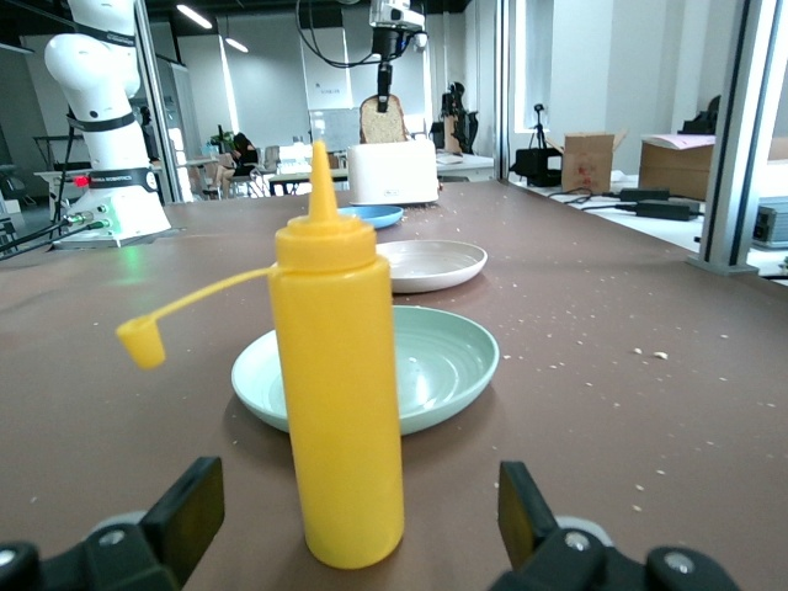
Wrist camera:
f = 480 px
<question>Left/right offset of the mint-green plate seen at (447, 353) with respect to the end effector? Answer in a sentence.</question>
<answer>The lateral move that lines the hand up with the mint-green plate seen at (447, 353) is 2.1 in to the right.</answer>
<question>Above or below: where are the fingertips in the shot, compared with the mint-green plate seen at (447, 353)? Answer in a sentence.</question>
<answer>The fingertips appear below the mint-green plate seen at (447, 353) in the shot.</answer>
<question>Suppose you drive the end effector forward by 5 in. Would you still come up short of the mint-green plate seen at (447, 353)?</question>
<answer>yes</answer>
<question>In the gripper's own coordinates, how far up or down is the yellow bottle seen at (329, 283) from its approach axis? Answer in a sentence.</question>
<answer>The up/down offset of the yellow bottle seen at (329, 283) from the tool axis, in the tool frame, is 2.5 in up.</answer>
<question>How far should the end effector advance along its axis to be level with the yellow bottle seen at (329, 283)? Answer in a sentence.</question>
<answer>Only counting the approach direction, the yellow bottle seen at (329, 283) is forward of the fingertip plane by 0.5 in.</answer>
